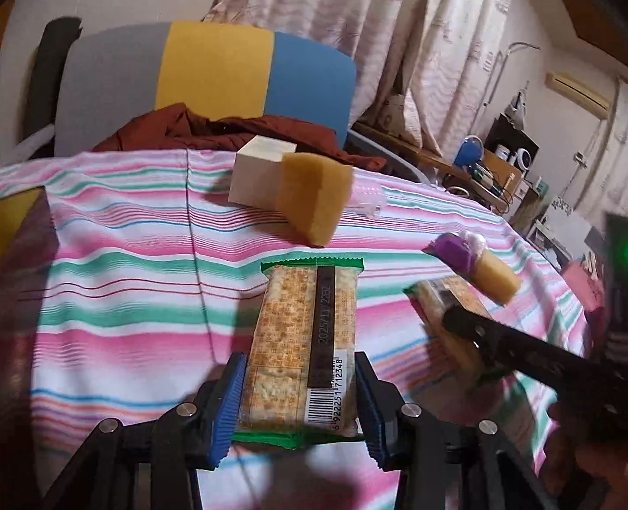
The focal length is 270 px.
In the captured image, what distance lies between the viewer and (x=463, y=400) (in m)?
0.136

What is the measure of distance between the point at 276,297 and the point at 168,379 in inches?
2.54

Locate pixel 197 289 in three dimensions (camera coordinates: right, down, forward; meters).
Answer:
(-0.070, 0.020, 0.151)

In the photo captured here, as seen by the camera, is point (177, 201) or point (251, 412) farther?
point (177, 201)

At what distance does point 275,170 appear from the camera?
0.230 metres

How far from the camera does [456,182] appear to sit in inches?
49.32

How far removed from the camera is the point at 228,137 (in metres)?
0.466

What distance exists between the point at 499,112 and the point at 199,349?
2.671m

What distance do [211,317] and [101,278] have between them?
0.081 meters

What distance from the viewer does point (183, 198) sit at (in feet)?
0.766

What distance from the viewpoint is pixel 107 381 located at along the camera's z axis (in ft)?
0.286

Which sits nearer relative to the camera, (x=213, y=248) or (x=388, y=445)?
(x=388, y=445)

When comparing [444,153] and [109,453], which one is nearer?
[109,453]

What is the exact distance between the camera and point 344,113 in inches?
39.24

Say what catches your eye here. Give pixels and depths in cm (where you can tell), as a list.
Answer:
- red-brown garment (224, 130): 50.3 cm
- dark box (17, 295)
- striped cloth (127, 286): 13.3 cm
- green-edged cracker packet (303, 312): 11.1 cm
- chair (215, 70): 68.9 cm
- white box (259, 171): 23.0 cm

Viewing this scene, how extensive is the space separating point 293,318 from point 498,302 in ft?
0.911

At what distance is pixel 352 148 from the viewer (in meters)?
1.053

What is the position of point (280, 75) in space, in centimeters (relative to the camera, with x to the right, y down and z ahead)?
(-10.7, -64.2, 80.0)
